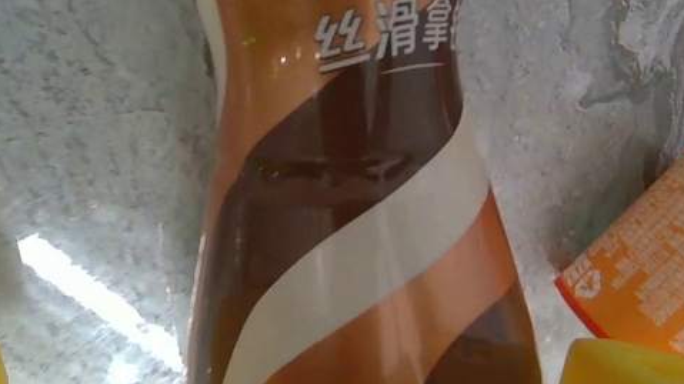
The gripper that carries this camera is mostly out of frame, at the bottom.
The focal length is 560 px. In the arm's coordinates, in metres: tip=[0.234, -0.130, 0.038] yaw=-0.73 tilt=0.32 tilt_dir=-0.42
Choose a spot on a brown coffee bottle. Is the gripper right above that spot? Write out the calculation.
Brown coffee bottle: at (360, 246)
Going straight down, the gripper lands at: (281, 370)
Error right in the picture: about 0.007 m
Error up in the picture: about 0.029 m
Picture right, in the arm's axes = (cos(yaw), sin(yaw)) = (cos(-0.73), sin(-0.73)) = (0.745, -0.667)
Picture up, in the arm's axes = (-sin(yaw), cos(yaw)) = (0.667, 0.745)
Move = error right * picture right + error up * picture up = 0.007 * (0.745, -0.667) + 0.029 * (0.667, 0.745) = (0.025, 0.017) m
Target = tip + move = (0.234, -0.130) + (0.025, 0.017) = (0.259, -0.113) m
Distance to move = sqrt(0.025^2 + 0.017^2) = 0.030 m
Lined up (within 0.02 m)? 0.030 >= 0.02, so no
